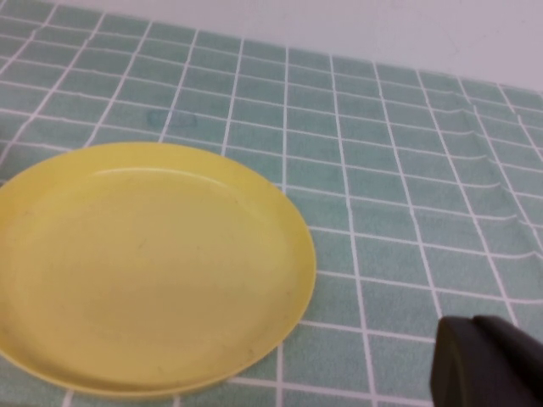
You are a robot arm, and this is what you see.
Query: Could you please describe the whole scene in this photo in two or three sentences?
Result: A round, empty yellow plate sits at the left on a greenish-grey surface. A dark object, probably part of the gripper, pokes in at the bottom right corner. A pale area is visible along the top.
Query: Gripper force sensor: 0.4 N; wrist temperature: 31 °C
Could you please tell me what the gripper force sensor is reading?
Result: It reads 0.4 N.
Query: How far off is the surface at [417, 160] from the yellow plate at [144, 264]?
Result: about 245 mm
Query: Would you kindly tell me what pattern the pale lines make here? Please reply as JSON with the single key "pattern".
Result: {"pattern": "grid"}
